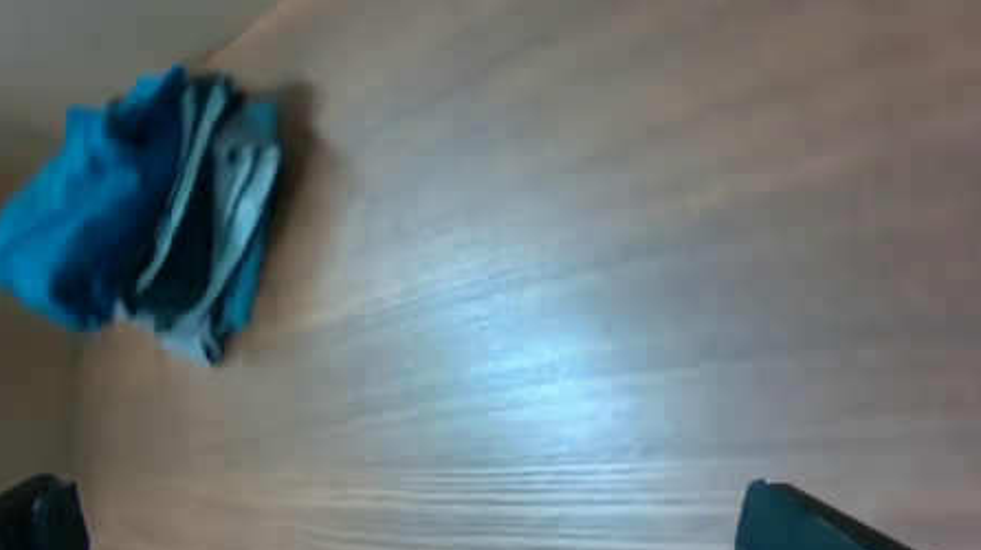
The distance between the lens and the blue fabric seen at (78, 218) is 61.0 cm.
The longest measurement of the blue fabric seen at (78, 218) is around 23.2 cm.
